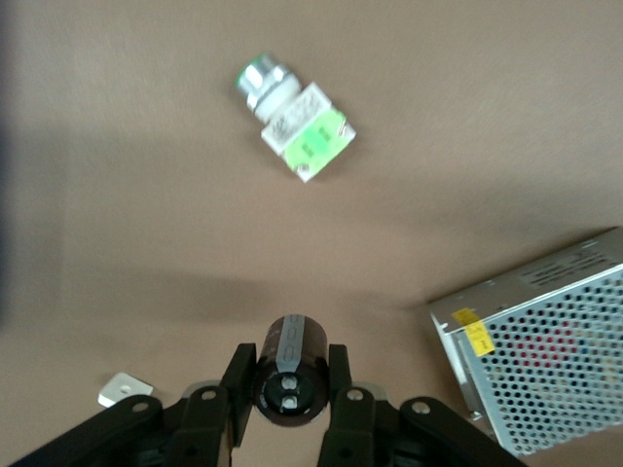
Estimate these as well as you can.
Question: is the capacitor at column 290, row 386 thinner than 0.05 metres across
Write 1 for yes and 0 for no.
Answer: 1

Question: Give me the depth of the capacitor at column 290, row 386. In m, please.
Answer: 0.133 metres.

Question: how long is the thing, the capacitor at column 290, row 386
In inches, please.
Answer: Approximately 1.7 inches.

